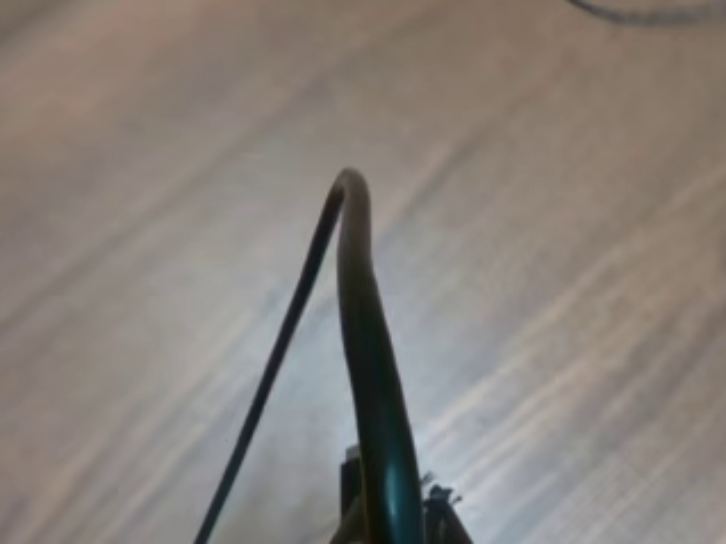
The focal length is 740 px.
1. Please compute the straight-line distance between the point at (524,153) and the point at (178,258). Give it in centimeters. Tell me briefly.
~23.2 centimeters
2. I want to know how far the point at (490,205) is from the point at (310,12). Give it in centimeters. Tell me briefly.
Roughly 18.7 centimeters in a straight line.
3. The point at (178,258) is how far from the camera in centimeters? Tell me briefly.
Depth: 45.9 centimeters.
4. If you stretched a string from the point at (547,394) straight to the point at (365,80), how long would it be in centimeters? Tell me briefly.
Close to 23.9 centimeters.
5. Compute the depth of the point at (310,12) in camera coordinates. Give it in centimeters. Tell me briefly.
Close to 51.7 centimeters.
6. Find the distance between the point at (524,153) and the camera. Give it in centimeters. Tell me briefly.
Looks like 48.7 centimeters.
